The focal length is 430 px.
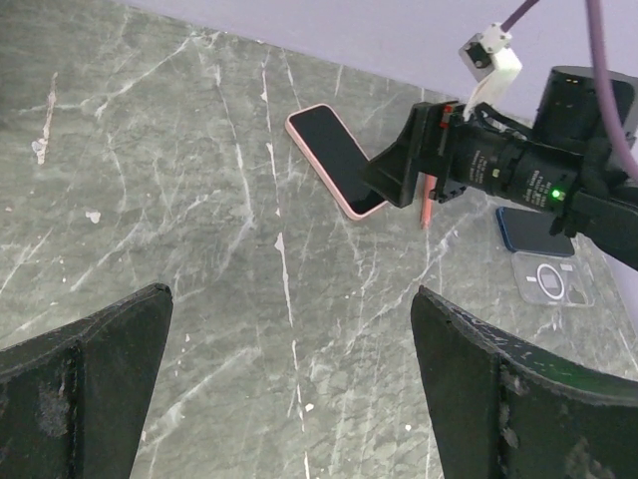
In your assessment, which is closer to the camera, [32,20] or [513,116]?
[32,20]

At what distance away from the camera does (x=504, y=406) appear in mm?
79

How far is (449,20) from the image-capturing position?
1.908 feet

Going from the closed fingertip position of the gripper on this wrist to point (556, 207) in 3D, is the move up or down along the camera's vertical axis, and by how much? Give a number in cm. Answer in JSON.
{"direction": "up", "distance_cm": 4.5}

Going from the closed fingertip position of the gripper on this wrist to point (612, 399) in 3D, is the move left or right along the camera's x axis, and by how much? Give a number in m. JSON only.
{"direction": "right", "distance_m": 0.045}

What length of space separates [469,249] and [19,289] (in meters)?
0.507

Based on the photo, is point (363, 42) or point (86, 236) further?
point (363, 42)

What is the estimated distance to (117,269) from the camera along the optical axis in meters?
0.366

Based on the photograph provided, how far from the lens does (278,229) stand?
1.504 ft

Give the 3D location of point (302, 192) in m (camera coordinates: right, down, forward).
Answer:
(-0.019, -0.054, 0.493)

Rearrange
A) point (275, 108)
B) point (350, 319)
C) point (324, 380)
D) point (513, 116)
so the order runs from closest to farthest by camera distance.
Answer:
1. point (324, 380)
2. point (350, 319)
3. point (275, 108)
4. point (513, 116)

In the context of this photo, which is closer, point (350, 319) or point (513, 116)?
point (350, 319)

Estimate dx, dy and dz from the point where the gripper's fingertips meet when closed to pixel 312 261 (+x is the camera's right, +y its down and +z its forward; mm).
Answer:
(3, 6, 313)

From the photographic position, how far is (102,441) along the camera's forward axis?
99 mm

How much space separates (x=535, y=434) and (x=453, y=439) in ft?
0.139

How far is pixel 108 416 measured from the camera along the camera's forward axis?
10.2cm

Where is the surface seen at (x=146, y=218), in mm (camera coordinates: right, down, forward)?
(-161, -20, 396)

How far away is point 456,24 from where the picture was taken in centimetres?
58.8

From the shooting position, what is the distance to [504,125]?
0.402 metres

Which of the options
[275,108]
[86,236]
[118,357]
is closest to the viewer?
[118,357]

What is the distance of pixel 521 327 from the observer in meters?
0.573

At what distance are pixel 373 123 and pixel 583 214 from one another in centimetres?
32.3

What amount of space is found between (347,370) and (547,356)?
359mm

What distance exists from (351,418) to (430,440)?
3.74 inches

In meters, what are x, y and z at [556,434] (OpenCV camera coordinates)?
(0.034, 0.028, 0.062)

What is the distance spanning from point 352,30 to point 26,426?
23.41 inches

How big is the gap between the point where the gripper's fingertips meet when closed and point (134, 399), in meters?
0.058
